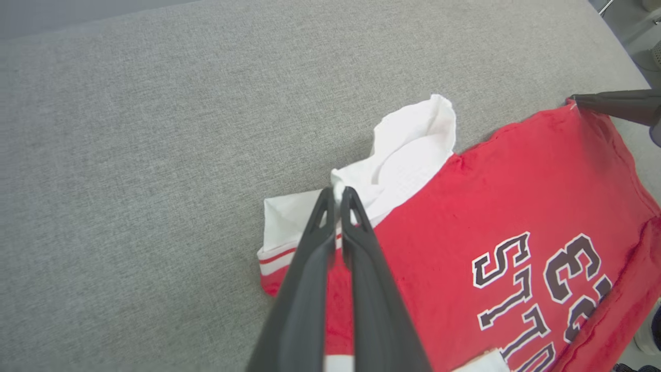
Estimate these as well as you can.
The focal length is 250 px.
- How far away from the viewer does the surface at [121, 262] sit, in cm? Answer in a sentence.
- The surface at [121, 262] lies at roughly 14.5 cm from the camera.
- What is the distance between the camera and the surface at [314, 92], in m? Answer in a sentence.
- The distance between the lens and the surface at [314, 92] is 0.207 m.
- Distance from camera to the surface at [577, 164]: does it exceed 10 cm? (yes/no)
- yes
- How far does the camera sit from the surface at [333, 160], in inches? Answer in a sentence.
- Relative to the camera, the surface at [333, 160] sits at a depth of 7.6 in.
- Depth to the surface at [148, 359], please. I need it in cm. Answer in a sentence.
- The camera is separated from the surface at [148, 359] by 13.6 cm.
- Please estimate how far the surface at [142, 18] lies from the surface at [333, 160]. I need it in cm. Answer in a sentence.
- The distance from the surface at [142, 18] to the surface at [333, 160] is 19.9 cm.
